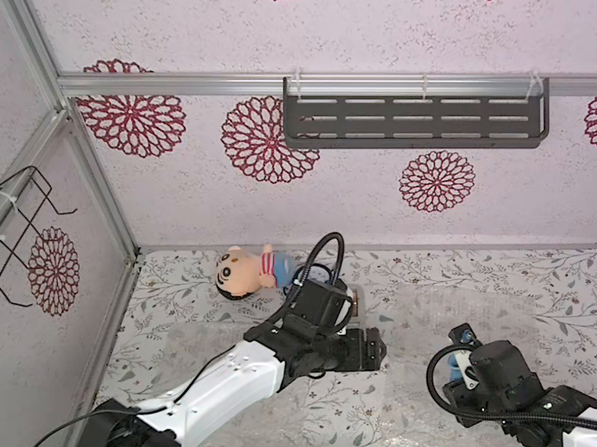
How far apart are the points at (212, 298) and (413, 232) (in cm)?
50.9
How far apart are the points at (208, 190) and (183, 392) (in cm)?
72.9
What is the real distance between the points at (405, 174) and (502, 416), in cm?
63.8
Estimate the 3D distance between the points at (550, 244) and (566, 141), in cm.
29.2
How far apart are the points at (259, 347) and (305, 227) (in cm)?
67.2
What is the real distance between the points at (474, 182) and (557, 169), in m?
0.181
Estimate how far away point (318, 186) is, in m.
1.152
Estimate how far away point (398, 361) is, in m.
1.035
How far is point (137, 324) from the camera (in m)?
1.096
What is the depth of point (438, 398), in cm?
68.9
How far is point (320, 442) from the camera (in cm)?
92.9
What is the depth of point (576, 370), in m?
1.024
